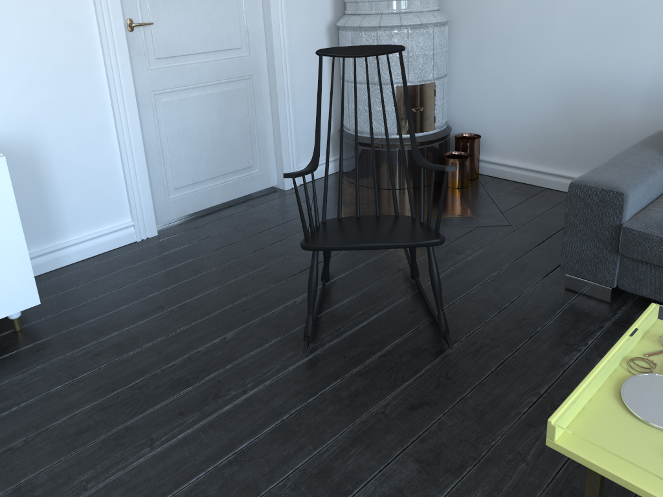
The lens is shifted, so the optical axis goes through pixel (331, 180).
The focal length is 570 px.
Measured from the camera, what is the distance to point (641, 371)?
10.1 m

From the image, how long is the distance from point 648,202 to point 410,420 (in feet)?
4.45

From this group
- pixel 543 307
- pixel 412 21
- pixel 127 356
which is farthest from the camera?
pixel 412 21

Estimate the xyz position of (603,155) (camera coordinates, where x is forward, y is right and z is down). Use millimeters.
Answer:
(3279, 1566, -143)

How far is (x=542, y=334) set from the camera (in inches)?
82.6

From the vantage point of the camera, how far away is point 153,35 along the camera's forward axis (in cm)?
301

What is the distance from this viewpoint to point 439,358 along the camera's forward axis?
2.00 meters

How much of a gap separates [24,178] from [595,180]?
2.50 meters

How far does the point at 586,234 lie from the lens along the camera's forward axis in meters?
2.25

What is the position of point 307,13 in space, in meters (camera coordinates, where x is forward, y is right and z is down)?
(3.65, -0.15, -1.07)

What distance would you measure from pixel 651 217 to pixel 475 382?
36.7 inches

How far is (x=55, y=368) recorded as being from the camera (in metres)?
2.06

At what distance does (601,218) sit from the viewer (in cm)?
219

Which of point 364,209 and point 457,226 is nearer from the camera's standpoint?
point 457,226

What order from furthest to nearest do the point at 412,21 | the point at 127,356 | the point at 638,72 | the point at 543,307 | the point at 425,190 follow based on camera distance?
the point at 425,190 > the point at 412,21 > the point at 638,72 > the point at 543,307 > the point at 127,356

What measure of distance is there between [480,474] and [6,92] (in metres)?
2.41

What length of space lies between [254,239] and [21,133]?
1.22 meters

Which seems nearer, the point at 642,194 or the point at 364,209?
the point at 642,194

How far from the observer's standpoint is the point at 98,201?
115 inches

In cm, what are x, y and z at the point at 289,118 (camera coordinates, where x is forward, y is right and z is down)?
(367, -27, -40)

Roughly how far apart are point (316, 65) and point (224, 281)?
5.71 ft

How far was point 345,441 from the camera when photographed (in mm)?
1657

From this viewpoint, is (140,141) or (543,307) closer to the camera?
(543,307)
